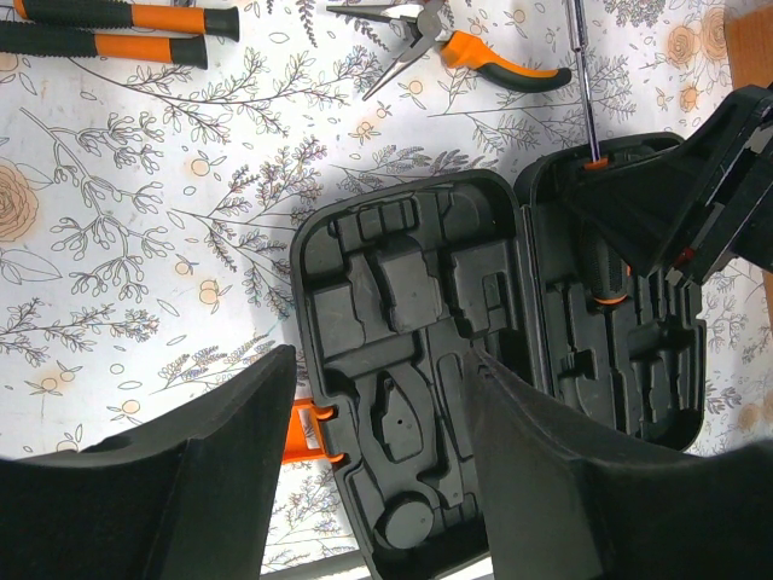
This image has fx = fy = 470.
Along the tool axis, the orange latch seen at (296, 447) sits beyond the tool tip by 3.1 cm.
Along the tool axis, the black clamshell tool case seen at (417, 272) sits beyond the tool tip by 10.3 cm.
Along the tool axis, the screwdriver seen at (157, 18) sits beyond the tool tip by 16.0 cm.
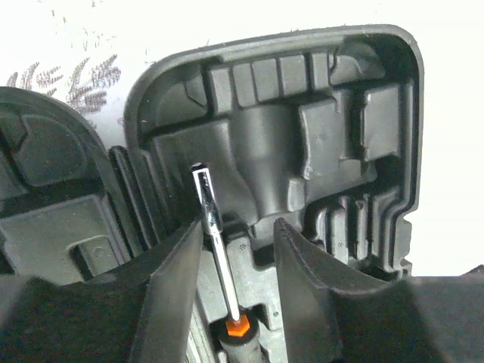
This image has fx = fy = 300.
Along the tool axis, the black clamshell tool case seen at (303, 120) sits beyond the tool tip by 3.1 cm.
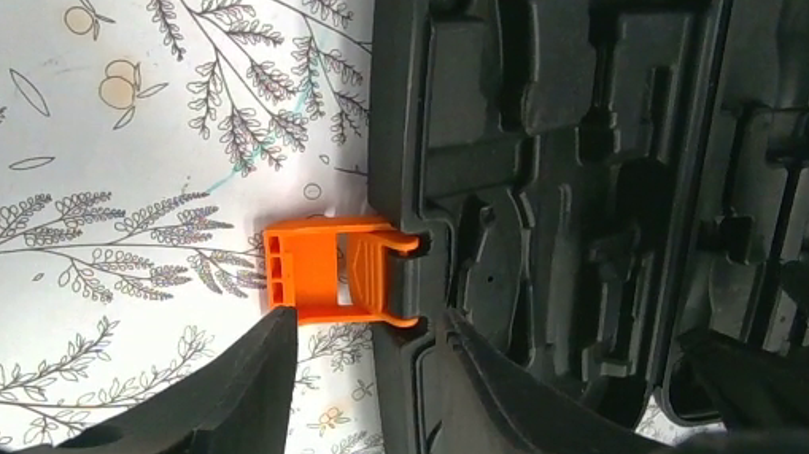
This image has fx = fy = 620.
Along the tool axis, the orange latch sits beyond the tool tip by 4.2 cm.
